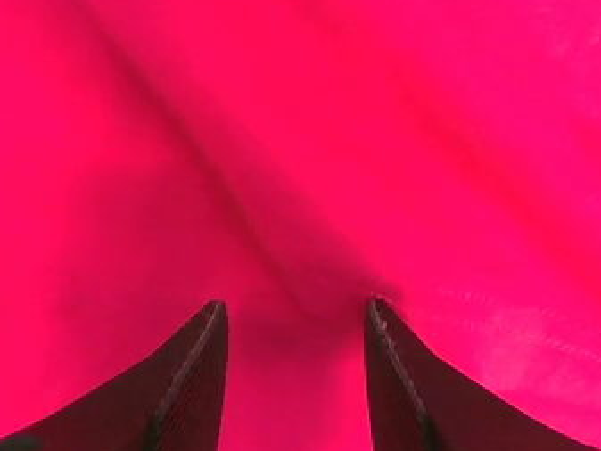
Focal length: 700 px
**Question:** The spot at pixel <205, 291> is how far from the camera in metres?
**Answer:** 0.158 m or so.

**Question:** Estimate the camera's range to the spot at pixel <266, 88>. Report lengths in metres.
**Answer:** 0.142 m from the camera.

**Question:** Camera distance of the spot at pixel <594, 298> in metres?
**Answer:** About 0.166 m.

**Question:** I'd like to know the distance between the spot at pixel <205, 291> and the spot at pixel <266, 88>. Report lengths in metres.
**Answer:** The distance is about 0.048 m.

**Question:** need distance the spot at pixel <594, 298> to the spot at pixel <419, 430>
Report lengths in metres.
**Answer:** 0.102 m or so.

